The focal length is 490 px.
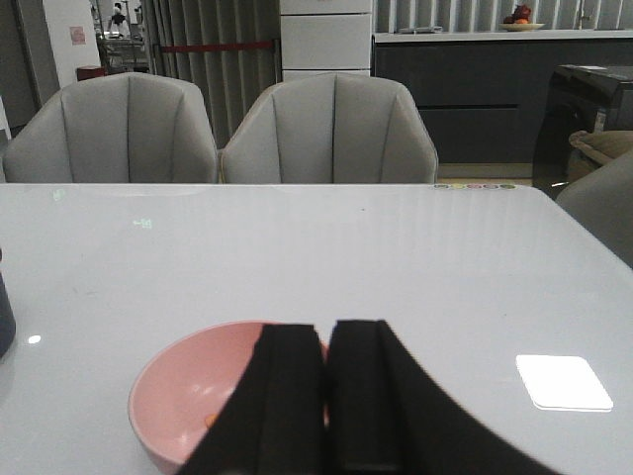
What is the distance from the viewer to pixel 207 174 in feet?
3.56

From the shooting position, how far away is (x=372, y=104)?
43.88 inches

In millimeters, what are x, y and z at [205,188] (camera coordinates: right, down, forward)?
(-196, -68, 882)

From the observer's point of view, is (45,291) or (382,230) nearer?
(45,291)

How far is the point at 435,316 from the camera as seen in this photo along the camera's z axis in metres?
0.48

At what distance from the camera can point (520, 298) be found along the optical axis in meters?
0.51

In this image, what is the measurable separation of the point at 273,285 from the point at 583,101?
1.66 m

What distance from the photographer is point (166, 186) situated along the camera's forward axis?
89.8 centimetres

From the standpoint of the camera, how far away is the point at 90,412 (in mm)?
374

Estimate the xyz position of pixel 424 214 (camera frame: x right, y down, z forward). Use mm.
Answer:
(169, -18, 740)

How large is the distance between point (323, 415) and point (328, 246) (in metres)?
0.55

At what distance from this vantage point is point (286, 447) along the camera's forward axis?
7.1 cm

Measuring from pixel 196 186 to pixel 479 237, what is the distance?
0.51 meters

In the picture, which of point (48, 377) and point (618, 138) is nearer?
point (48, 377)

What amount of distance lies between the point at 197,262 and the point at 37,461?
0.978 ft

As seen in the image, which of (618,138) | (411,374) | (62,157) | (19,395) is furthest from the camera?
(618,138)

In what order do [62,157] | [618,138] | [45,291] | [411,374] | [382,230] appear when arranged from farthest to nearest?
[618,138] → [62,157] → [382,230] → [45,291] → [411,374]

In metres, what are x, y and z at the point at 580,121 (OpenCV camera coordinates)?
(0.948, -0.374, 1.748)

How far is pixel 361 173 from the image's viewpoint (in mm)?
1137

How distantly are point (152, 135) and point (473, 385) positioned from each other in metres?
0.99

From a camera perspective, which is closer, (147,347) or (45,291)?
(147,347)

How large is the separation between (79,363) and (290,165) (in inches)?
30.93

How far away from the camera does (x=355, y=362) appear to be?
9.2 centimetres
